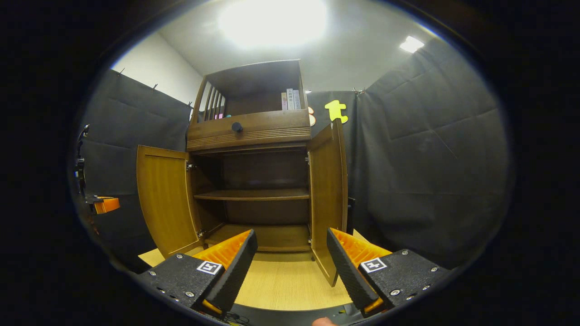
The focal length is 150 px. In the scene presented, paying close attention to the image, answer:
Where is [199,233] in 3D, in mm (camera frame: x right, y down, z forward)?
(-461, 385, 556)

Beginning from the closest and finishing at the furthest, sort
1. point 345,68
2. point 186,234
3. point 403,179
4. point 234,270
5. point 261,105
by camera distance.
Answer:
1. point 234,270
2. point 186,234
3. point 403,179
4. point 261,105
5. point 345,68

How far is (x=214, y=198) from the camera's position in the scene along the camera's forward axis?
570 millimetres

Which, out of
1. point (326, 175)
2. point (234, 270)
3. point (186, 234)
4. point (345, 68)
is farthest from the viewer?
point (345, 68)

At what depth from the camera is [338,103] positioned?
52.54 inches

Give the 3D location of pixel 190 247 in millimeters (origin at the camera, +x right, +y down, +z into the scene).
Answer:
(-484, 442, 466)

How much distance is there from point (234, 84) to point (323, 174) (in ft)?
2.98

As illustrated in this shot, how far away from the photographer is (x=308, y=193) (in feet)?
2.06

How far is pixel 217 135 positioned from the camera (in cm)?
57.1

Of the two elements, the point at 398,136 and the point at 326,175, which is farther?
the point at 398,136

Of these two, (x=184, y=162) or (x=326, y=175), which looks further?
(x=184, y=162)

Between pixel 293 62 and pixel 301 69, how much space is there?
3.30 inches

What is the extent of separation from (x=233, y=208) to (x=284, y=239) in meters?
0.47

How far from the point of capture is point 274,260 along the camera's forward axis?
59.9 centimetres

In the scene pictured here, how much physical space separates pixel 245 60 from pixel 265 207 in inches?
82.29

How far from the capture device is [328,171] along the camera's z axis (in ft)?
1.17

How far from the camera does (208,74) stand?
633 mm

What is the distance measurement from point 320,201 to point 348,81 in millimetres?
1680

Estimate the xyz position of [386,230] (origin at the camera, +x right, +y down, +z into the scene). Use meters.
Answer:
(0.637, 0.481, 0.730)

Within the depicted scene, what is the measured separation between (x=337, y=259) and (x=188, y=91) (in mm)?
2300

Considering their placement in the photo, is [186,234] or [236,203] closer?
[186,234]

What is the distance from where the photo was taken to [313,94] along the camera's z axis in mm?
1386

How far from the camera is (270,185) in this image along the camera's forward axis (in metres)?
0.94
